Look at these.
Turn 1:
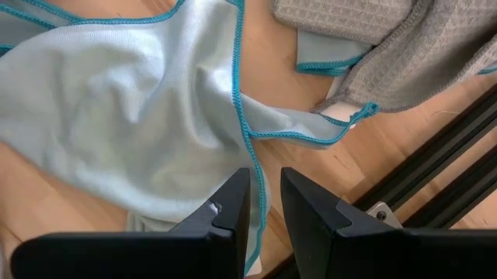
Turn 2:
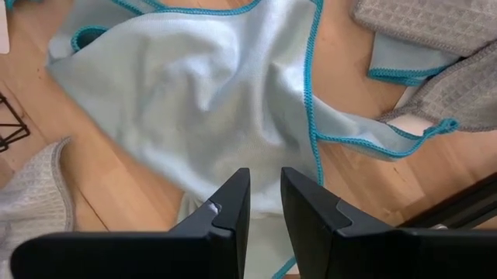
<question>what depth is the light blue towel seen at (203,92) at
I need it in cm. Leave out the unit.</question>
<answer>19.0</answer>
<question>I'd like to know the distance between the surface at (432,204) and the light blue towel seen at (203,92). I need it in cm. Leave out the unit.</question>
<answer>23.0</answer>
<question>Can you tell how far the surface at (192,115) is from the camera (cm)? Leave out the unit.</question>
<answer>19.9</answer>
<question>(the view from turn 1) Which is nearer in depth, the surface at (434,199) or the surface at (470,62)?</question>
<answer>surface at (470,62)</answer>
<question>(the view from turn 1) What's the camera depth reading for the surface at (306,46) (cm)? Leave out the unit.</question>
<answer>21.3</answer>
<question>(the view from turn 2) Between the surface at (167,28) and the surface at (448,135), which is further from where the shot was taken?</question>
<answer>surface at (448,135)</answer>
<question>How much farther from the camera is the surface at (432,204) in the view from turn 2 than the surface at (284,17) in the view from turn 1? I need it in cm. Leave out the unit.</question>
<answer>3.1</answer>
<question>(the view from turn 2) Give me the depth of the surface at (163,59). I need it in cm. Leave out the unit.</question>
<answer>19.4</answer>
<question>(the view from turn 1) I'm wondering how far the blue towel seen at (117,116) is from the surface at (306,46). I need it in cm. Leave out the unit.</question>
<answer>16.1</answer>
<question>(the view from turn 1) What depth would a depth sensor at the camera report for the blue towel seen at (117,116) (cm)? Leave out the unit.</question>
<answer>18.7</answer>
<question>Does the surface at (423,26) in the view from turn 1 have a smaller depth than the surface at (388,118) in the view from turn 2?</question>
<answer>yes</answer>
